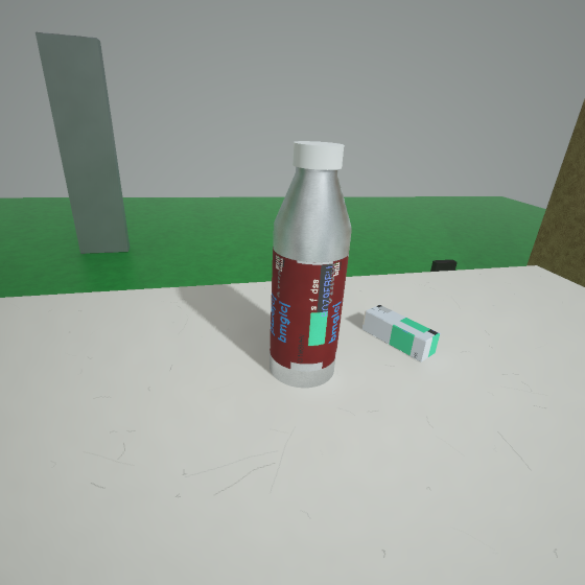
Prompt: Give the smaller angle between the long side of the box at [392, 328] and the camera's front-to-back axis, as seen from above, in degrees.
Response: 42°

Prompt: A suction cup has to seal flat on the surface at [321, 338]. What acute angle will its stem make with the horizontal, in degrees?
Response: 0°

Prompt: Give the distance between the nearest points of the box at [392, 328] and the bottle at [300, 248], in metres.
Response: 0.06 m

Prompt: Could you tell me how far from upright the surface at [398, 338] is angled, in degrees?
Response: 0°

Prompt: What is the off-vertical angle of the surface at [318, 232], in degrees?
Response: 19°

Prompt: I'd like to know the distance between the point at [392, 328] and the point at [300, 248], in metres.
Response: 0.14 m

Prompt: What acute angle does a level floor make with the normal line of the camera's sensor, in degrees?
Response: 26°

